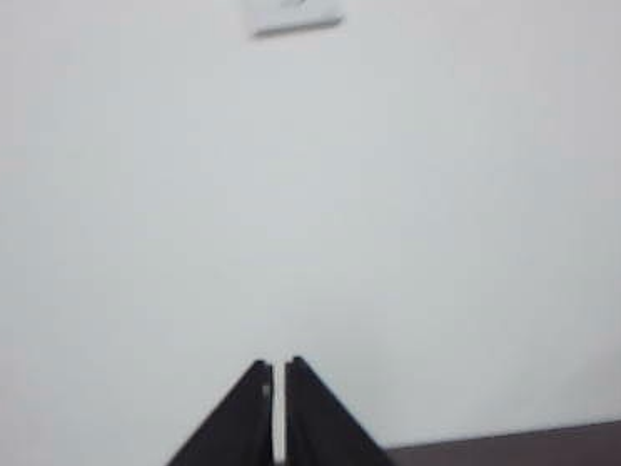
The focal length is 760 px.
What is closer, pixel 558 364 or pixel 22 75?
pixel 22 75

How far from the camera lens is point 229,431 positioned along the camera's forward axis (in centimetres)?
8.3

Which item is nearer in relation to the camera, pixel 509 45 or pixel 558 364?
pixel 509 45

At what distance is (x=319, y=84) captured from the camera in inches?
30.13

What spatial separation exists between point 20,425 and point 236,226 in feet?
1.013

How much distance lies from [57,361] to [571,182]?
1.852ft

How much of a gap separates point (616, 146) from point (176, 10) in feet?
1.536

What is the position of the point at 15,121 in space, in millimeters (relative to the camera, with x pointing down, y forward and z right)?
(-114, 762, -300)

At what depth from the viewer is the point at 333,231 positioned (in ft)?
2.567

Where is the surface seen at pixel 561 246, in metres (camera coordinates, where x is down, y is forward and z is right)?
(0.013, 0.790, 0.258)

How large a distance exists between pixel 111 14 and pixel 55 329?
1.085ft

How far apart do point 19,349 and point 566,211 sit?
58.5 cm

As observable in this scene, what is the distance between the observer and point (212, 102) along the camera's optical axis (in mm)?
766

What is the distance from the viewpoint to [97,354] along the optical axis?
0.797 metres

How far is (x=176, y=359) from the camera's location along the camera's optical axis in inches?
31.43

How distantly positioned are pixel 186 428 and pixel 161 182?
263 mm

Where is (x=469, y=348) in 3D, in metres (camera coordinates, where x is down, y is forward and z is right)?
(0.121, 0.812, 0.168)

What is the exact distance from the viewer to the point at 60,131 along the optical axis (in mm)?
765

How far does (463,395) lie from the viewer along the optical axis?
0.827 m

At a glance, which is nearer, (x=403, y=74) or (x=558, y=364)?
(x=403, y=74)

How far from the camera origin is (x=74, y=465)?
81.9 cm
